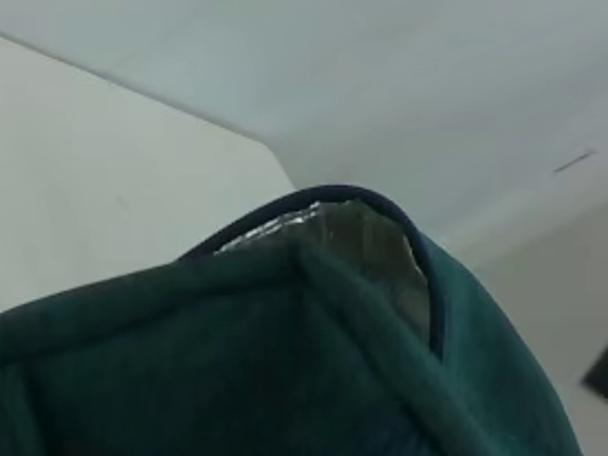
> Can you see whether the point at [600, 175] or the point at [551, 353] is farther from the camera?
the point at [551, 353]
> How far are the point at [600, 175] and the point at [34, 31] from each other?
approximately 3.0 feet
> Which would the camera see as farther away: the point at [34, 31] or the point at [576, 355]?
the point at [576, 355]
